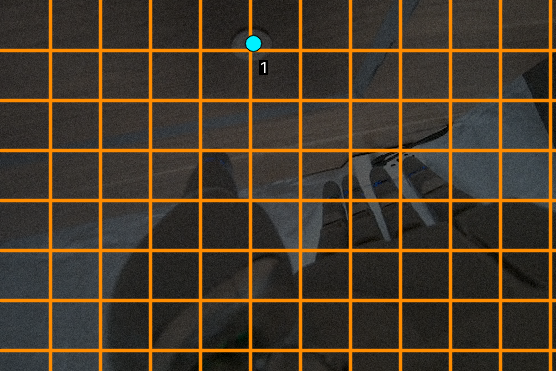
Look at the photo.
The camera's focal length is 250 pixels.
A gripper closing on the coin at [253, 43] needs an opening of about 0.9 inches.
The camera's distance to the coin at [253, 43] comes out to 5.8 inches.
